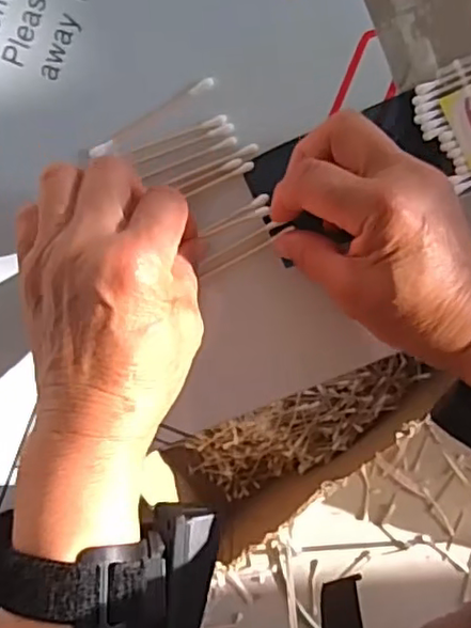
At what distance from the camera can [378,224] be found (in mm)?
271

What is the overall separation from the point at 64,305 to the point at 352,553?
665mm

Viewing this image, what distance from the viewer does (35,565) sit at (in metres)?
0.260

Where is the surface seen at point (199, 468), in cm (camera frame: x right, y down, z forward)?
(-4.4, 18.6, 81.0)

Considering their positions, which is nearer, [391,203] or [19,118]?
[391,203]

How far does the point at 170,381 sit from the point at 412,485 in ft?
2.000

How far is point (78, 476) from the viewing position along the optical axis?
0.271 metres

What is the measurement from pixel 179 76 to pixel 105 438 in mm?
188

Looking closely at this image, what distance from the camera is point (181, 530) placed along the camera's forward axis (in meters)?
0.303

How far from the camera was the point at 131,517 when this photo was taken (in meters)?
0.283

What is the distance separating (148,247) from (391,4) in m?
0.184

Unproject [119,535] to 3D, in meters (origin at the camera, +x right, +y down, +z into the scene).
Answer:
(-0.048, 0.091, 0.277)

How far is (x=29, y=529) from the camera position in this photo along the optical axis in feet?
0.891

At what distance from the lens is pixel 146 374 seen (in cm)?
28.0

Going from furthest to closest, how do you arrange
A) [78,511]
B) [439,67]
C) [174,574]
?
1. [439,67]
2. [174,574]
3. [78,511]

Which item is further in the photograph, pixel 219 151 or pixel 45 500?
pixel 219 151

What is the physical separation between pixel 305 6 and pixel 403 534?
2.218ft

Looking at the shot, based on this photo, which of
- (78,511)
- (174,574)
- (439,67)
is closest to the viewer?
(78,511)

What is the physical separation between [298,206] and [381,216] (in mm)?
45

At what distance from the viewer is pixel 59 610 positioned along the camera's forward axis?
9.98 inches

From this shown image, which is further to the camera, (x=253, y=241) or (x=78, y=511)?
(x=253, y=241)

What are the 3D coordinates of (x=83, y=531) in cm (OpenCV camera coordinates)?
(-6.0, 8.5, 26.6)

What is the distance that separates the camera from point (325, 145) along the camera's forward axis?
0.306 meters
